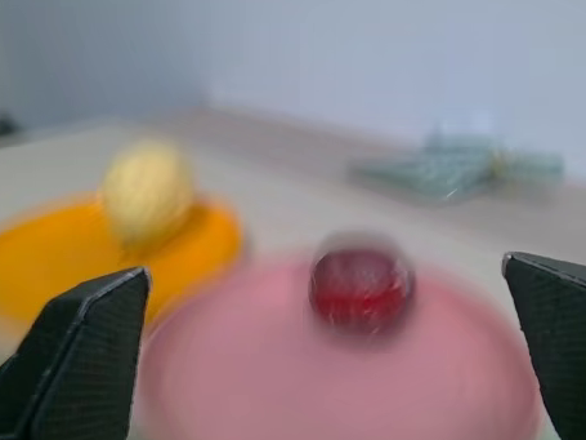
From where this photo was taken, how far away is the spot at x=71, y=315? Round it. roughly 0.07 m
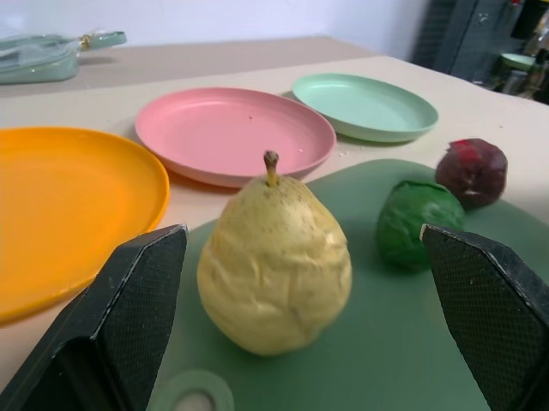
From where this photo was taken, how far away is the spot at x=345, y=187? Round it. roughly 0.30 m
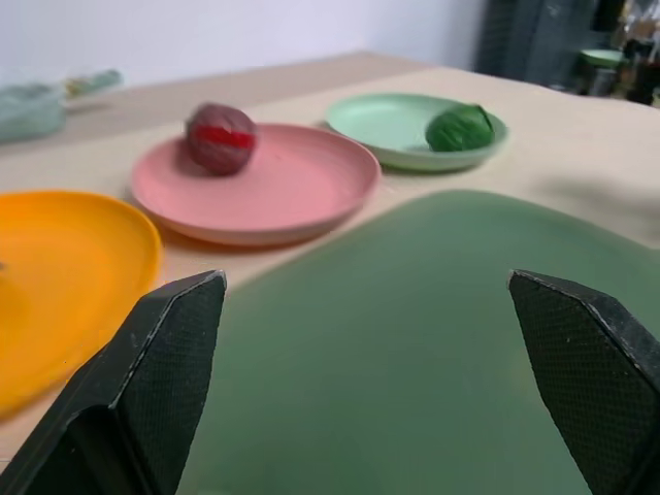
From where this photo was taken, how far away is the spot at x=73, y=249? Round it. roughly 0.26 m
